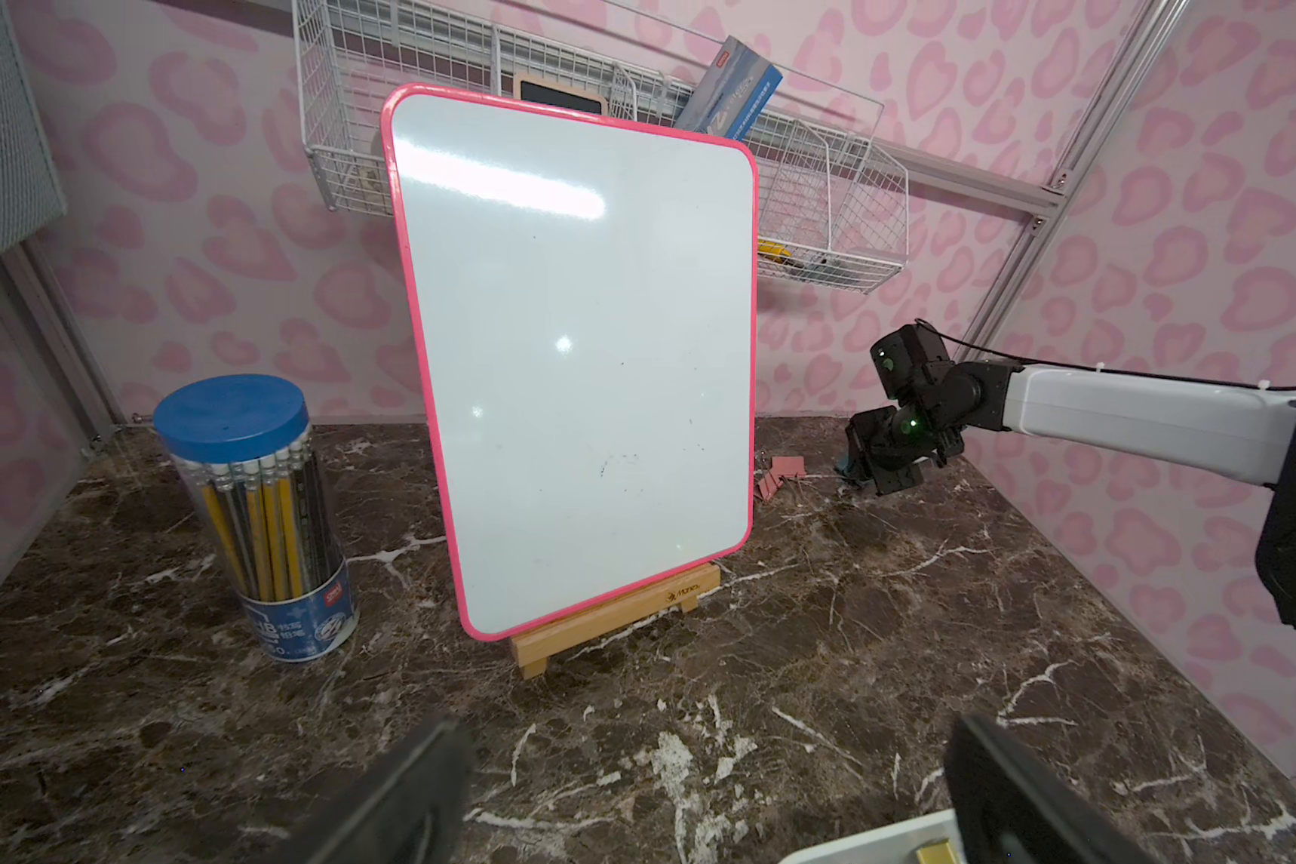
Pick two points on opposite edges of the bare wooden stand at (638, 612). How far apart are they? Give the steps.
Real span ≈ 18.4 cm
Endpoints: (516, 659), (719, 582)
Apparent span = sqrt((719 - 516)^2 + (659 - 582)^2) = 217 px
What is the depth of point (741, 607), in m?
0.525
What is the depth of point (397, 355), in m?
0.592
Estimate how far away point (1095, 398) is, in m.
0.393
